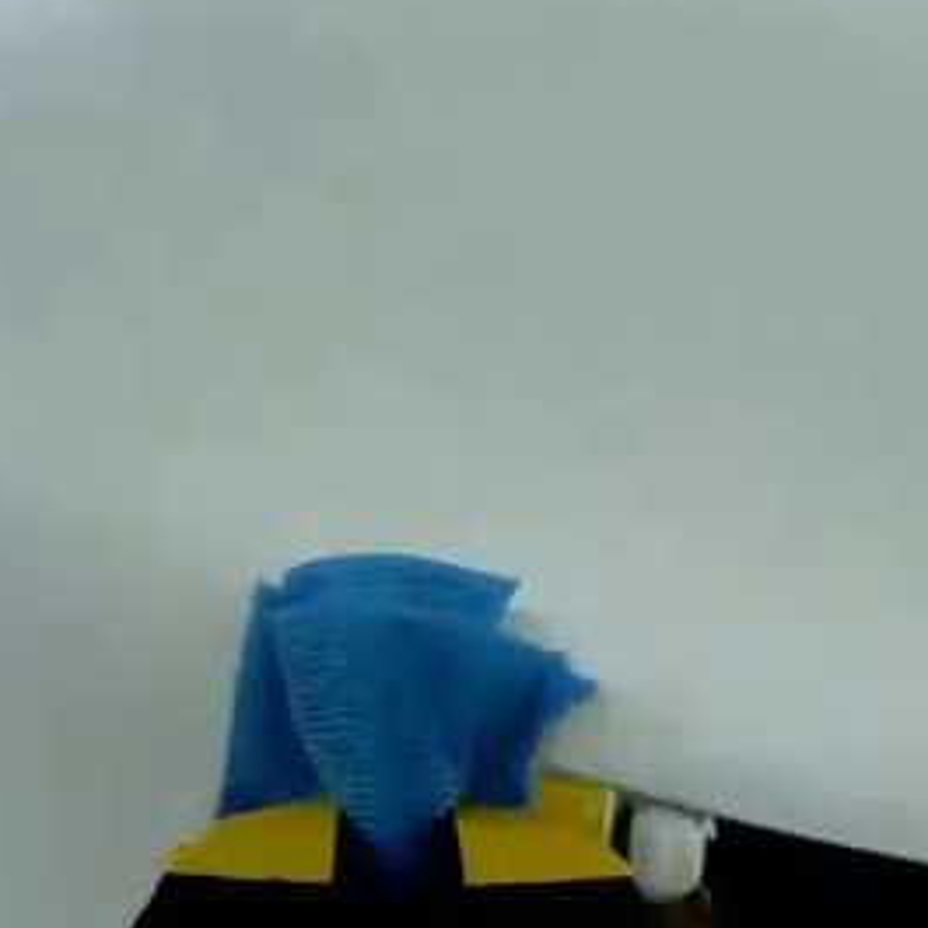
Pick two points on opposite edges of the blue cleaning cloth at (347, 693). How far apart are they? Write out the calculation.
Real size ≈ 4.9 cm
Edge pixels: (240, 670), (541, 737)
Apparent size = √((541 − 240)² + (737 − 670)²) = 308 px
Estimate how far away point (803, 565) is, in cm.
12.4
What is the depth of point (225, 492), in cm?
16.5
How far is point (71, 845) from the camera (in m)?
0.151
